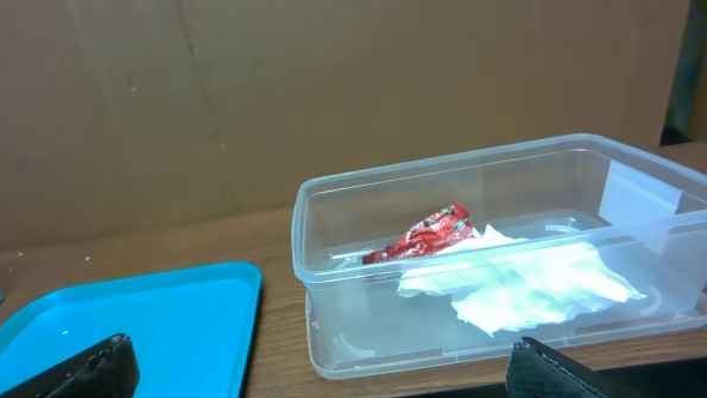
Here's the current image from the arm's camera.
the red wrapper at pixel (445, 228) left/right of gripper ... Right
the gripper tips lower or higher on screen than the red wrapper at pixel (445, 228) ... Lower
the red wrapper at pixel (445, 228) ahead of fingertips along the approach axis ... 11.8 inches
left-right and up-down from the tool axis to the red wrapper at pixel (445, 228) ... 5.1 inches to the right, 4.5 inches down
